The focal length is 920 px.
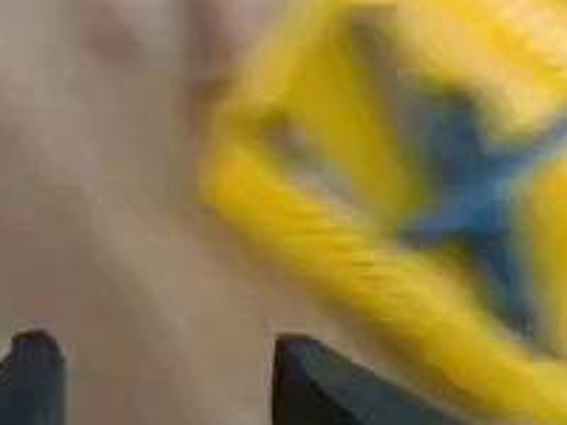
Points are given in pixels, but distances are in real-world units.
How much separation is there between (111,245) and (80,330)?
0.088 ft

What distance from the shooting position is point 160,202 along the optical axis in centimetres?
27.4

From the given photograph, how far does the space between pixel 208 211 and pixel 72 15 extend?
7.3 cm

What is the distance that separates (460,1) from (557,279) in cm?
9.8

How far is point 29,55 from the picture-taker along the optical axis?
266 mm

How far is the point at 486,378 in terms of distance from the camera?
0.896ft

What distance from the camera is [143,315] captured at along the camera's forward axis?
263 mm

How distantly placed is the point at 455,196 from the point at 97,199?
0.11 m

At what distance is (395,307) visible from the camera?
0.26 metres

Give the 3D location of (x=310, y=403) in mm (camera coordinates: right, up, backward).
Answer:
(2, -19, -91)

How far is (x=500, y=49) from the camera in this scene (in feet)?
1.02

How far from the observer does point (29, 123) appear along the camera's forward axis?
0.856 ft

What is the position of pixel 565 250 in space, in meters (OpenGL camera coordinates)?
(0.092, -0.013, -0.332)

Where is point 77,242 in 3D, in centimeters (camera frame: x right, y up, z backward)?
(-5.9, -0.9, -25.9)

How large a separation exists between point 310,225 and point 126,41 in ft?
0.29

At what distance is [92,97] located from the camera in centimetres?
27.1

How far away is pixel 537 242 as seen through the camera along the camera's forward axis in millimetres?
327

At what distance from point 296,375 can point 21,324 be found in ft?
0.55
